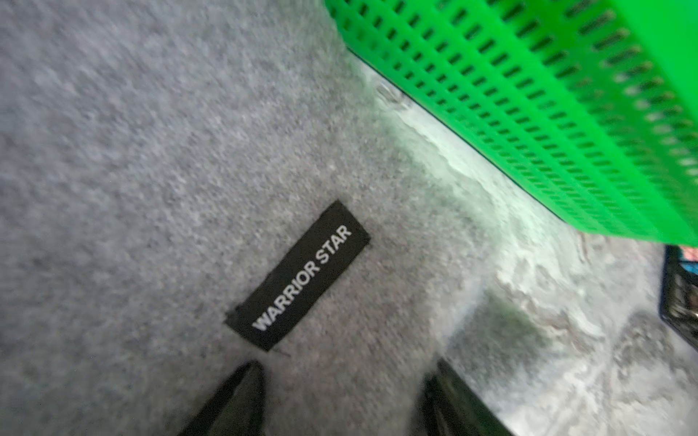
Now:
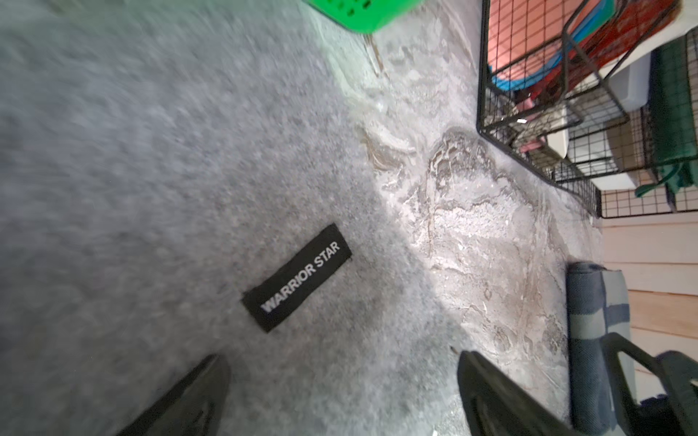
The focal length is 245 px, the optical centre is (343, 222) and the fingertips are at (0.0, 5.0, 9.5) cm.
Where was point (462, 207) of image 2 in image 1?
[639, 401]
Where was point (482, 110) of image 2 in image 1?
[669, 295]
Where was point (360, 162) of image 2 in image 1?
[561, 348]
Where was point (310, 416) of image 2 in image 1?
out of view
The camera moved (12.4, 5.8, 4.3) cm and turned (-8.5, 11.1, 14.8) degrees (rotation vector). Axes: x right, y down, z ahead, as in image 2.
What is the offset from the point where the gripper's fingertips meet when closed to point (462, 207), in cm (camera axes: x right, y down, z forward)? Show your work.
In image 1: (639, 401)
Lens distortion: small
With the camera's turn undone = (639, 401) rotated by (8.5, -11.1, -14.8) degrees = (552, 270)
Parallax in x = 552 - 462 = 90 px
Pixels from centre = 552 - 343 = 209 px
Depth = (focal length * move right - pixels from centre * move ahead) / parallax = (245 * 12.4 - 209 * 4.3) / 90 = (3038 - 898.7) / 90 = 2139.3 / 90 = 23.8 cm
Right of the camera ≈ 11.6 cm
Down from the camera ≈ -1.3 cm
Offset = (right, down, depth) - fingertips = (11.6, -1.3, 23.8) - (0.0, 5.0, 9.5) = (11.6, -6.3, 14.3) cm
Would the fingertips close on that exact spot? no
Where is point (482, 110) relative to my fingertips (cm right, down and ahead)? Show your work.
In image 1: (669, 295)
Lens distortion: small
With the camera's turn undone = (669, 295) rotated by (8.5, -11.1, -14.8) degrees = (564, 185)
Parallax in x = 564 - 482 = 82 px
Pixels from centre = 564 - 343 = 221 px
Depth = (focal length * move right - pixels from centre * move ahead) / parallax = (245 * 12.4 - 221 * 4.3) / 82 = (3038 - 950.3) / 82 = 2087.7 / 82 = 25.5 cm
Right of the camera ≈ 14.5 cm
Down from the camera ≈ -11.0 cm
Offset = (right, down, depth) - fingertips = (14.5, -11.0, 25.5) - (0.0, 5.0, 9.5) = (14.5, -16.0, 16.0) cm
Would the fingertips close on that exact spot? no
